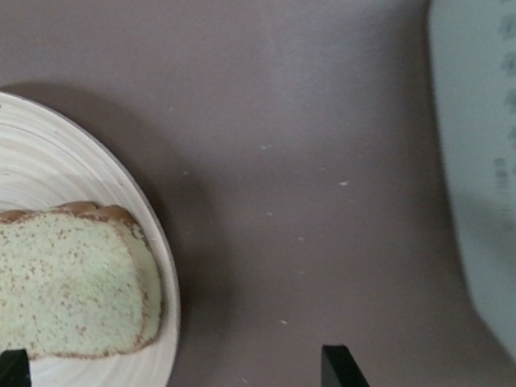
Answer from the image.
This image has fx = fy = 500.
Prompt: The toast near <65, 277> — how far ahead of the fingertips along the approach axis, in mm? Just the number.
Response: 186

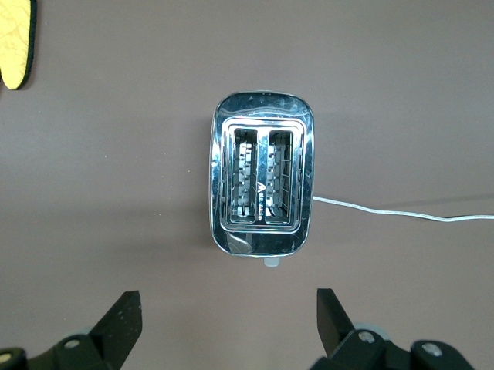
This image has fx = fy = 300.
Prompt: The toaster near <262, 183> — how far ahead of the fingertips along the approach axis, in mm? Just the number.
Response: 286

